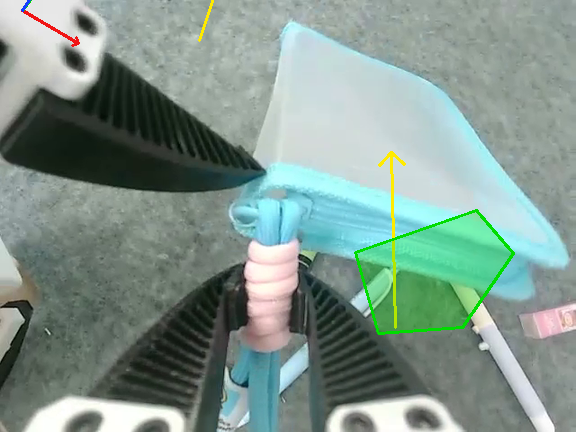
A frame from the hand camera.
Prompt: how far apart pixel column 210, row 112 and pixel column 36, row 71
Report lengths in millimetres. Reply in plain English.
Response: Measured in 3D, the distance from pixel column 210, row 112 to pixel column 36, row 71 is 222 mm.

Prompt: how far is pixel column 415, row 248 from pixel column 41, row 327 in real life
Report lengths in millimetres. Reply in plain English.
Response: In the real scene, pixel column 41, row 327 and pixel column 415, row 248 are separated by 220 mm, point to point.

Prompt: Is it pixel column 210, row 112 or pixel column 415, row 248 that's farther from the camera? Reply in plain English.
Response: Between pixel column 210, row 112 and pixel column 415, row 248, the more distant from the lens is pixel column 210, row 112.

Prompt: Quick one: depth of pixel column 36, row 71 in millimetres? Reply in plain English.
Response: From the lens, pixel column 36, row 71 is about 73 mm away.

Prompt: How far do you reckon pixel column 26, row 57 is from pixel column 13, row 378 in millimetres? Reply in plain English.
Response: As the crow flies, pixel column 26, row 57 to pixel column 13, row 378 is 231 mm.

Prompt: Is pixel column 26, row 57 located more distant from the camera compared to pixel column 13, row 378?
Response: No

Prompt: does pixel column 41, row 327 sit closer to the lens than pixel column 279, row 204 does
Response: No

